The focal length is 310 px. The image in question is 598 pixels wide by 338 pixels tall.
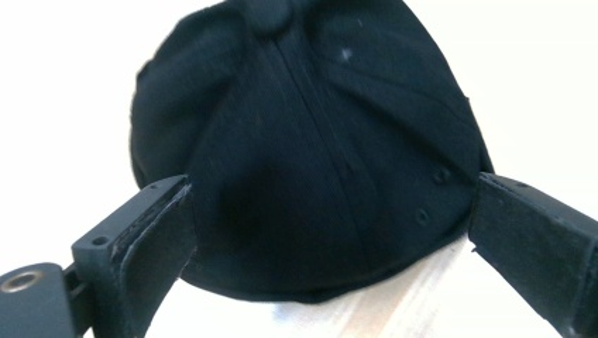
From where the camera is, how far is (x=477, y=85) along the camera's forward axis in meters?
0.216

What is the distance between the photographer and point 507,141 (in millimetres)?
200

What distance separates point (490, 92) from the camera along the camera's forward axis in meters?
0.213

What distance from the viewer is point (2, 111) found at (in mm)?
242

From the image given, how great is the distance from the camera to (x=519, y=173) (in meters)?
0.195

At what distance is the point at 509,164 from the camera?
19.6 cm
